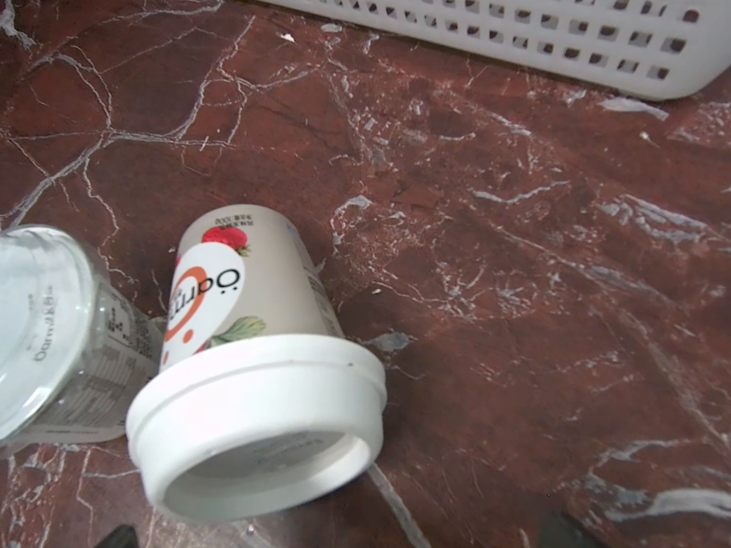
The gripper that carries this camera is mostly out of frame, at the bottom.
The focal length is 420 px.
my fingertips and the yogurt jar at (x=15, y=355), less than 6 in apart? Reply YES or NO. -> YES
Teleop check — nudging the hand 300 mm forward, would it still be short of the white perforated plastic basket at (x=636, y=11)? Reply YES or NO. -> NO
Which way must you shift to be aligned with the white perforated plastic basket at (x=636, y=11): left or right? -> That's right.
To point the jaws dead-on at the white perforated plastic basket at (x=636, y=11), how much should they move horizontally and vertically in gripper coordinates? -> Shift 3.9 in to the right and 4.1 in up.
